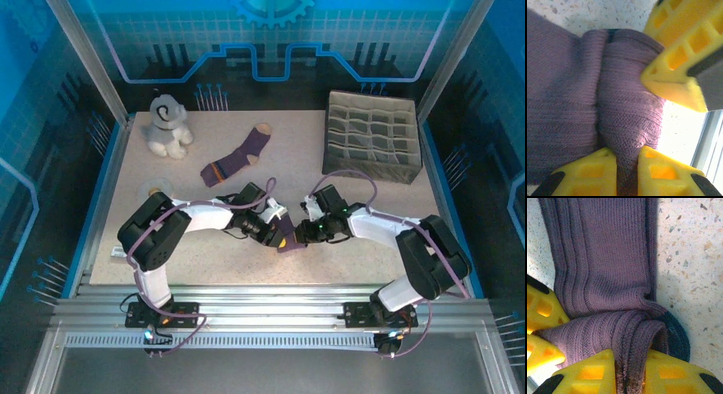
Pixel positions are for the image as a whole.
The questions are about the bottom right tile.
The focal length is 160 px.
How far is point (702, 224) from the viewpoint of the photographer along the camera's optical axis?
0.081 metres

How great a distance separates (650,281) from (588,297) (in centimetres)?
4.2

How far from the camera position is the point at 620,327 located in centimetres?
8.2

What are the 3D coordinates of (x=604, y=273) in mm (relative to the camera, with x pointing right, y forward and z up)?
(-14, 108, 15)

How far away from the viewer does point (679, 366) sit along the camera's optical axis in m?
0.069

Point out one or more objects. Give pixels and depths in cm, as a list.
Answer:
- navy-toed sock (607, 247): 10.4 cm
- speckled counter (709, 259): 8.1 cm

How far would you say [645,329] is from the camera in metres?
0.079

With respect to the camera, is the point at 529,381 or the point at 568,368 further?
the point at 529,381

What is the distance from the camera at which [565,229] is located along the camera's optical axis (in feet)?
0.396

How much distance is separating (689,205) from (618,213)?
4.0 centimetres

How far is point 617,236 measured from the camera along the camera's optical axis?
3.92 inches

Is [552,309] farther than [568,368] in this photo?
Yes

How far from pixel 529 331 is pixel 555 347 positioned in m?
0.023

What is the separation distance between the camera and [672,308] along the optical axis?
95 millimetres

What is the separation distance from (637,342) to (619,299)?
0.029 metres

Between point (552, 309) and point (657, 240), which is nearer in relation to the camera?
point (657, 240)

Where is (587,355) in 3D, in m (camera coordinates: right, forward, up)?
(-0.021, 0.092, -0.034)

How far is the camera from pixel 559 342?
10.1 centimetres
